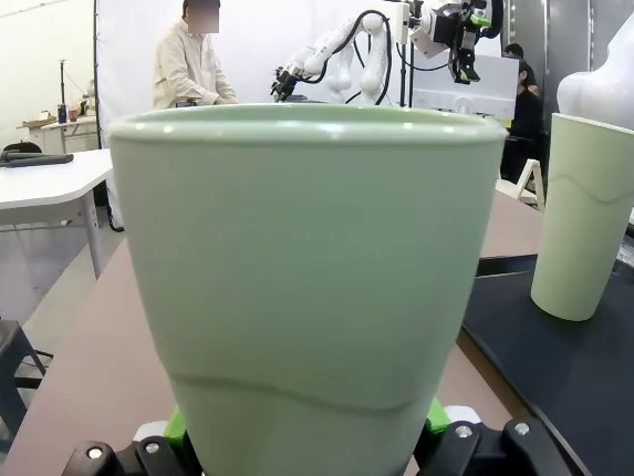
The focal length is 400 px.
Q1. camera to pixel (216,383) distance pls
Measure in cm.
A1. ~7.0 centimeters

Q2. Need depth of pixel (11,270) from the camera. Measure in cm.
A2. ~220.1 centimeters

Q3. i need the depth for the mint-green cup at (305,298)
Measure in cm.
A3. ~5.9 centimeters

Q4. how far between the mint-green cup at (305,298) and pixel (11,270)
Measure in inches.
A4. ~118.6 inches

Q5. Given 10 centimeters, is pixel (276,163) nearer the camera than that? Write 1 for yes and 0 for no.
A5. 1

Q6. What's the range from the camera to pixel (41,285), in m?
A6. ~2.057 meters

